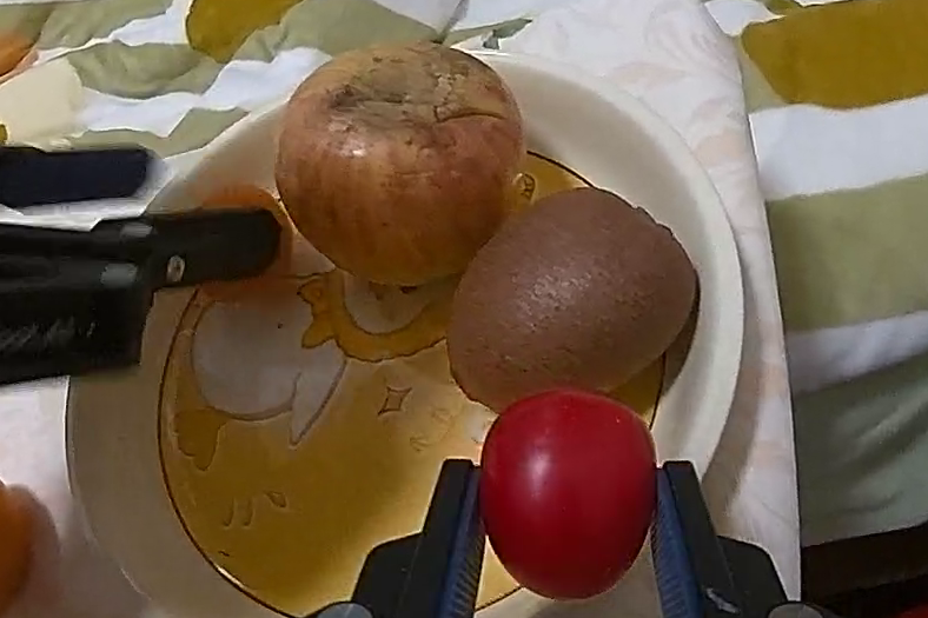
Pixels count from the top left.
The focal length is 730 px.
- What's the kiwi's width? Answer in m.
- About 0.064 m
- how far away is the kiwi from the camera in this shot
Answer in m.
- About 0.164 m
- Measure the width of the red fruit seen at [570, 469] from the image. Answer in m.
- About 0.028 m
